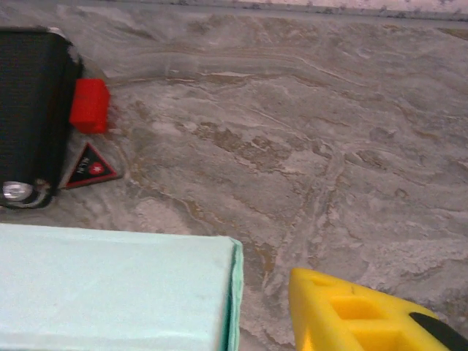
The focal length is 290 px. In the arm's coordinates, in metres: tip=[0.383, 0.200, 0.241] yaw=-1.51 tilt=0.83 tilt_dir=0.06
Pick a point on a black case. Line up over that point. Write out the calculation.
Black case: pixel (41, 65)
Going straight down, the gripper lands at: (238, 288)
Gap right in the picture: about -0.209 m
Gap up in the picture: about 0.227 m
Picture right, in the arm's axes = (cos(yaw), sin(yaw)) = (cos(-1.51), sin(-1.51)) = (0.061, -0.998)
Picture up, in the arm's axes = (-sin(yaw), cos(yaw)) = (0.998, 0.061)
Move = gap right * picture right + gap up * picture up = -0.209 * (0.061, -0.998) + 0.227 * (0.998, 0.061) = (0.214, 0.222) m
Target = tip + move = (0.383, 0.200) + (0.214, 0.222) = (0.597, 0.422) m
Length of the move = sqrt(0.214^2 + 0.222^2) = 0.308 m
Already lined up (within 0.02 m)? 0.308 >= 0.02, so no
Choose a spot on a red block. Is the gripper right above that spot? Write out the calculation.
Red block: pixel (88, 116)
Going straight down, the gripper lands at: (238, 288)
Gap right in the picture: about -0.170 m
Gap up in the picture: about 0.189 m
Picture right, in the arm's axes = (cos(yaw), sin(yaw)) = (cos(-1.51), sin(-1.51)) = (0.061, -0.998)
Picture up, in the arm's axes = (-sin(yaw), cos(yaw)) = (0.998, 0.061)
Move = gap right * picture right + gap up * picture up = -0.170 * (0.061, -0.998) + 0.189 * (0.998, 0.061) = (0.178, 0.181) m
Target = tip + move = (0.383, 0.200) + (0.178, 0.181) = (0.561, 0.381) m
Length of the move = sqrt(0.178^2 + 0.181^2) = 0.254 m
Lined up (within 0.02 m)? 0.254 >= 0.02, so no
